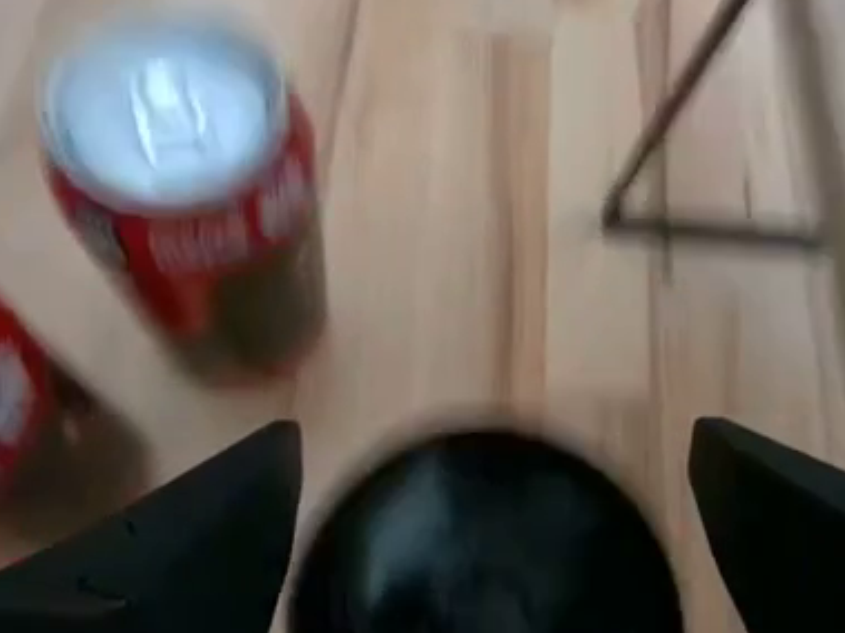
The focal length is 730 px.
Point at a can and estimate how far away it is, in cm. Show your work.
Pixel: (177, 128)
Edge pixels: (64, 210), (315, 188)
Size in pixels = sqrt((315 - 64)**2 + (210 - 188)**2) = 252 px
True size ~ 5.8 cm
Depth = focal length * true size / size in pixels = 730 * 5.8 / 252 = 16.8 cm
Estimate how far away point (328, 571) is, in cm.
9.9
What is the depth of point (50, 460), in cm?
16.9
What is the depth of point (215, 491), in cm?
7.9
